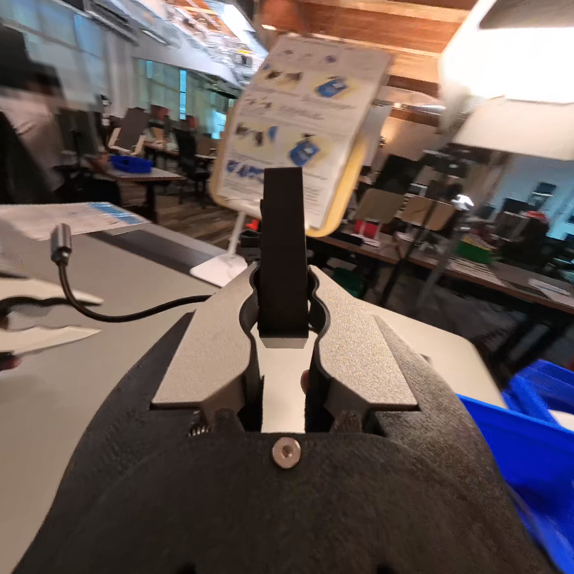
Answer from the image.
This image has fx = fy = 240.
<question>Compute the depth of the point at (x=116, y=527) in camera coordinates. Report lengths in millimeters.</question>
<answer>Maybe 41 mm.</answer>
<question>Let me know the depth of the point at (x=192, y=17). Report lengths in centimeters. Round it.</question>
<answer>Approximately 490 cm.</answer>
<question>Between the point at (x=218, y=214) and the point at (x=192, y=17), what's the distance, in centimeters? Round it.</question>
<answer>Looks like 446 cm.</answer>
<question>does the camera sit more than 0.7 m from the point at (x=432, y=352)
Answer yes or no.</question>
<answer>No.</answer>
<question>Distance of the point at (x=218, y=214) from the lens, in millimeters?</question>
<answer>Its depth is about 3996 mm.</answer>
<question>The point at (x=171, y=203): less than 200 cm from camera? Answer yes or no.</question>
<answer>No.</answer>
